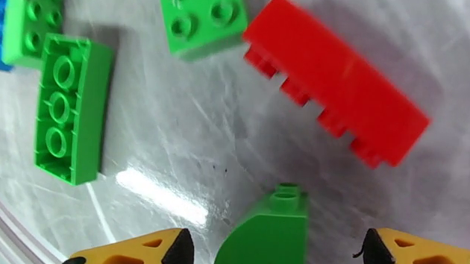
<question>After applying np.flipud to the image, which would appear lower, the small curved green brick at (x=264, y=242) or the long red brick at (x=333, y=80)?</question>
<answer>the long red brick</answer>
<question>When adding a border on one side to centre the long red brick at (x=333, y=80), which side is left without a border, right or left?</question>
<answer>left</answer>
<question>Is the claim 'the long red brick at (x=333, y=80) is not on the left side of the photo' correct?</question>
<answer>yes</answer>
